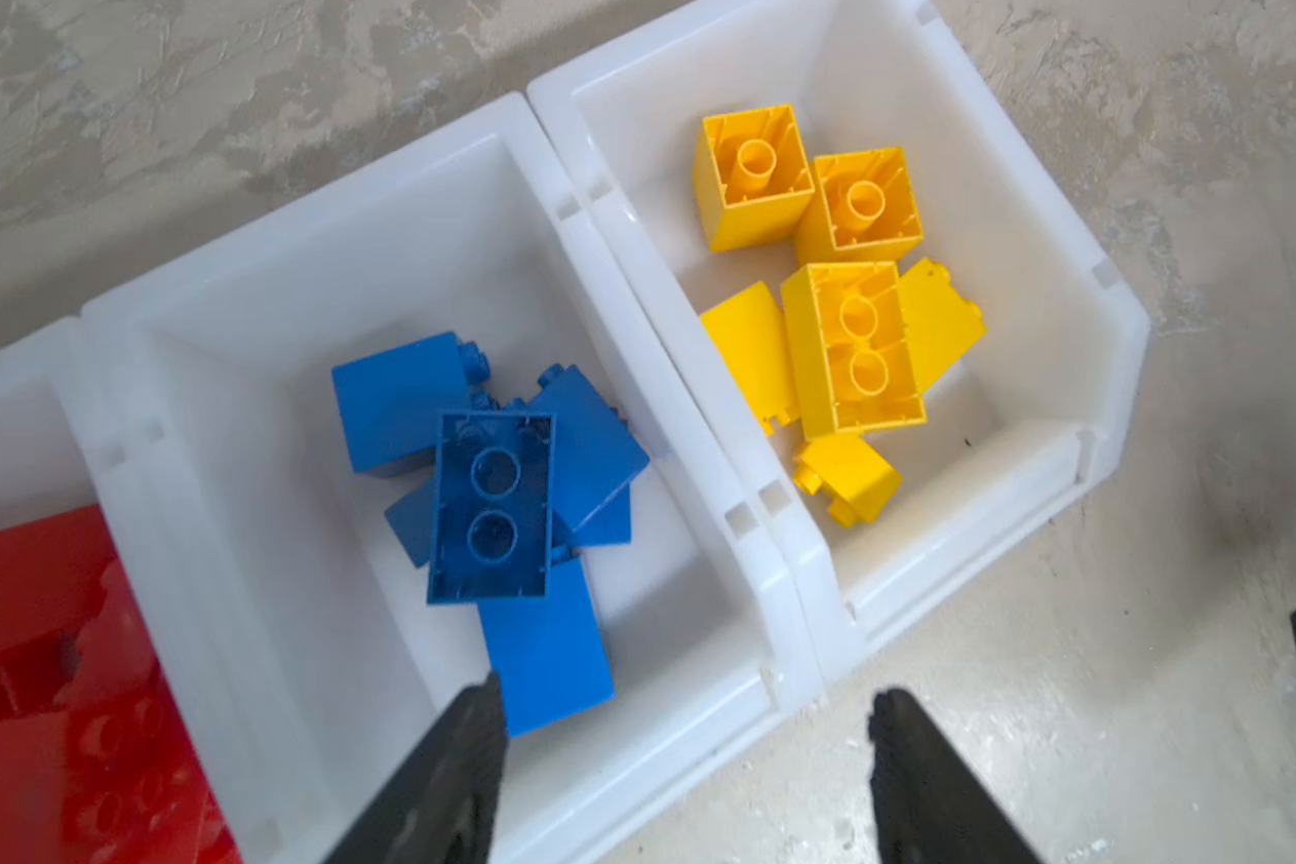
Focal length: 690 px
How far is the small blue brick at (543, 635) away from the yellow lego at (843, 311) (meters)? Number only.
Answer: 0.128
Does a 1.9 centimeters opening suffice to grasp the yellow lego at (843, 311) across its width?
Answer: no
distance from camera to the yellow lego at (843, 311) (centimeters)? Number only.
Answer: 21.8
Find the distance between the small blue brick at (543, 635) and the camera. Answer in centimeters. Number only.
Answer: 20.0
